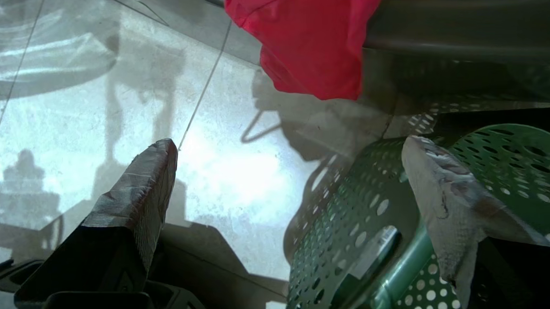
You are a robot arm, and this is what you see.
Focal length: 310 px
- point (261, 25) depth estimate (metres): 0.22
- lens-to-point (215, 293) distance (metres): 0.60
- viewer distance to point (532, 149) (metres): 0.31
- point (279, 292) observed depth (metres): 0.60
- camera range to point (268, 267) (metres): 0.60
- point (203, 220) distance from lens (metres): 0.59
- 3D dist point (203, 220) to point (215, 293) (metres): 0.15
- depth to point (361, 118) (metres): 0.57
